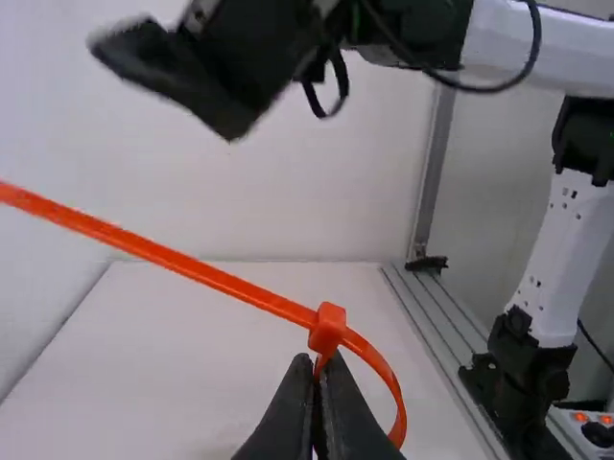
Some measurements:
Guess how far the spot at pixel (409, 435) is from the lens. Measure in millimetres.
521 millimetres.
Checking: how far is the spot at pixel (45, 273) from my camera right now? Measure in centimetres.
67 centimetres.
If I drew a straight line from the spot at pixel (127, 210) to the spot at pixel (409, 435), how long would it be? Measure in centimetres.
78 centimetres.
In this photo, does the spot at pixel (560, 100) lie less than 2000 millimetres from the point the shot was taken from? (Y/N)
Y.
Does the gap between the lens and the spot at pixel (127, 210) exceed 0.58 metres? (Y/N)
Y.
